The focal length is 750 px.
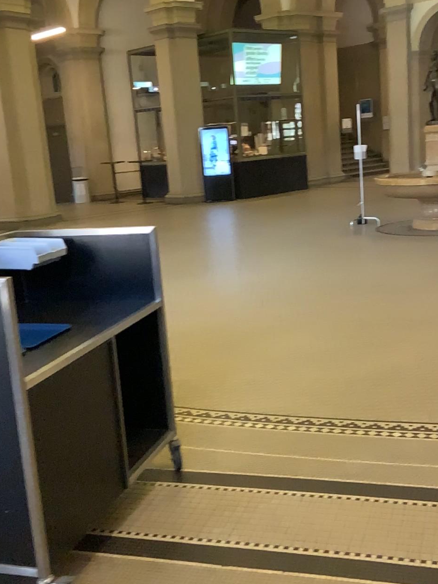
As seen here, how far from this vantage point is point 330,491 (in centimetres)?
331

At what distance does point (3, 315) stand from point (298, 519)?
1.49m

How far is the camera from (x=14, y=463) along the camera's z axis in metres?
2.53

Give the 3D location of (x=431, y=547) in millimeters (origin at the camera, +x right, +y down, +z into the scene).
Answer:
(796, 955, 2774)

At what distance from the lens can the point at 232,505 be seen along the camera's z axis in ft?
10.6

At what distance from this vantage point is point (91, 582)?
276 centimetres

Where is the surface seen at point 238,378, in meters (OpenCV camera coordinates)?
(0.13, 0.56, 4.80)

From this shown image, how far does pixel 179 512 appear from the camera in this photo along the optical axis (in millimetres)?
3208

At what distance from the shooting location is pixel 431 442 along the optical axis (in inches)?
146

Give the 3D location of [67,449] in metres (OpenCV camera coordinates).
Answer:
(-0.55, 0.57, 2.75)

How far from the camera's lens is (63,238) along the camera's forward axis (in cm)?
366

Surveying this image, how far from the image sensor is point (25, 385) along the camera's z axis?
248cm

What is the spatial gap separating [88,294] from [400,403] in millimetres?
1875

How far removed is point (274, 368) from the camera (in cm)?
493
